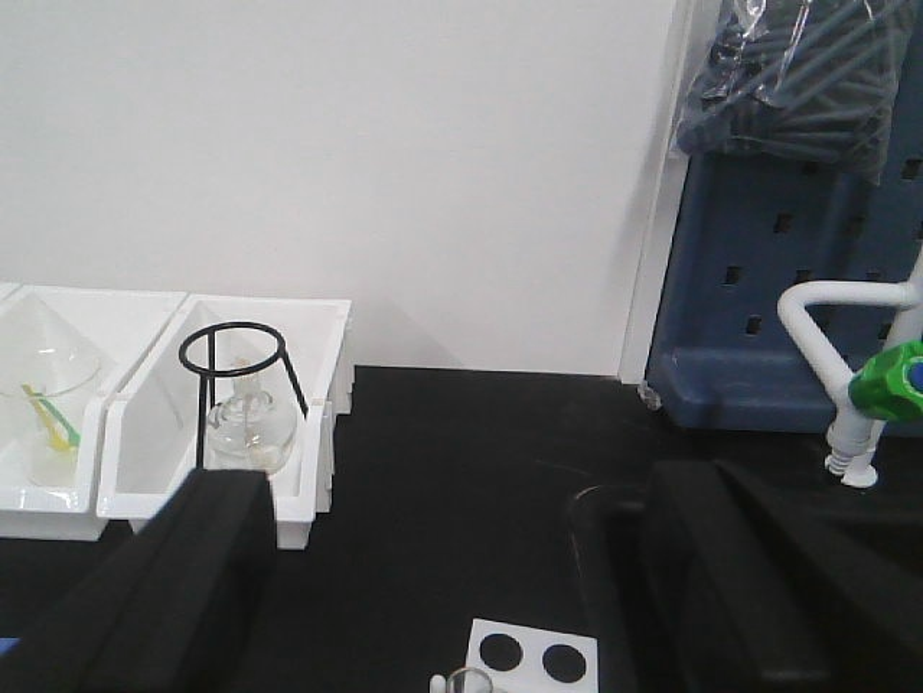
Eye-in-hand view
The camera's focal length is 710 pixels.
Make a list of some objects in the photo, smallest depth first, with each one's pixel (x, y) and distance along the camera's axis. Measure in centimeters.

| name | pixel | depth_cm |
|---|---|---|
| green plastic object | [887, 387] | 39.2 |
| white metal pipe | [834, 373] | 46.9 |
| black ring stand | [206, 376] | 53.9 |
| clear plastic bag | [796, 80] | 55.7 |
| white storage bin | [150, 441] | 56.7 |
| clear glass flask | [253, 429] | 59.0 |
| blue plastic crate | [749, 230] | 68.2 |
| white storage bin | [65, 351] | 68.6 |

